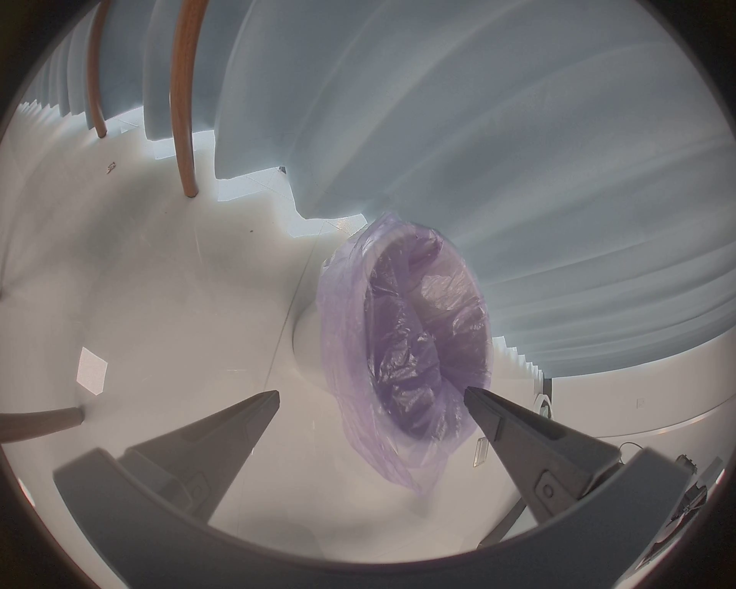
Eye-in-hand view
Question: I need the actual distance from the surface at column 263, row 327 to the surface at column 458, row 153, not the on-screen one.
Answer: around 0.429 m

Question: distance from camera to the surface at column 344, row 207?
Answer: around 0.356 m

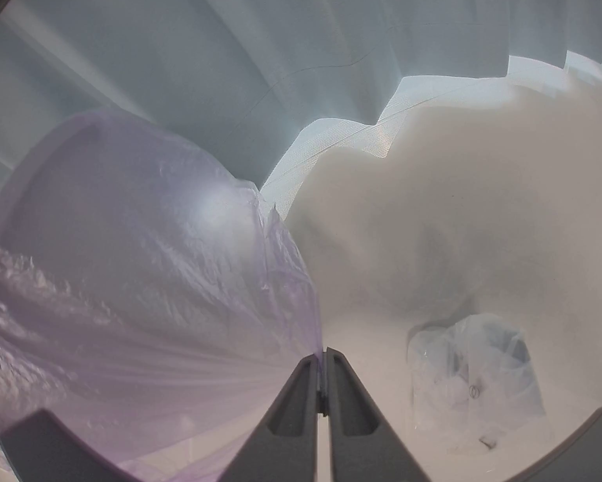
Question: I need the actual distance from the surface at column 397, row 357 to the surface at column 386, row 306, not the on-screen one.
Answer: around 0.051 m

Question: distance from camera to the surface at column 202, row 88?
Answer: around 0.202 m

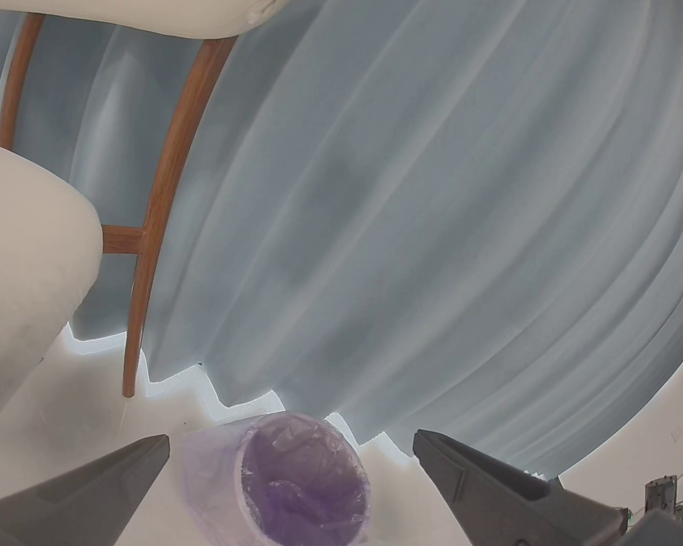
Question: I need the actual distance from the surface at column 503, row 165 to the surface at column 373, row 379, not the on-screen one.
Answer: around 0.474 m

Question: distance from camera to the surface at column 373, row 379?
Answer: around 0.544 m

